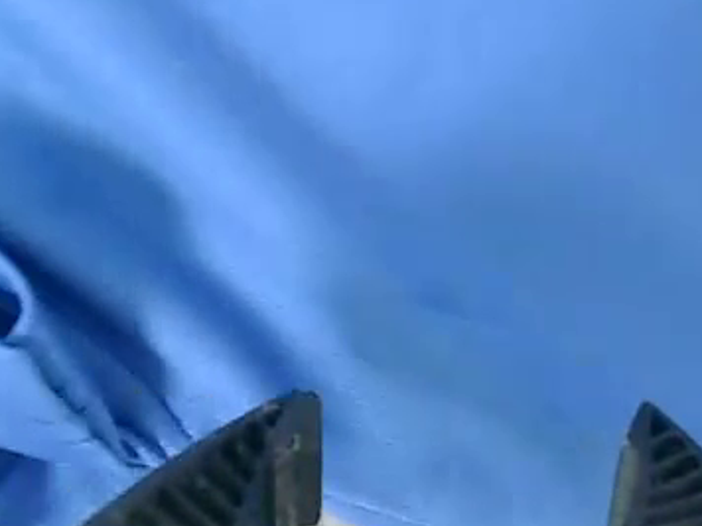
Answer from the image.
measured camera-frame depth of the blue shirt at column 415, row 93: 5 inches.
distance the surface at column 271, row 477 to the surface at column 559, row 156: 3 inches.
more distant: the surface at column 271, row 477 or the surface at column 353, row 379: The surface at column 353, row 379.
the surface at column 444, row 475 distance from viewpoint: 6 inches.
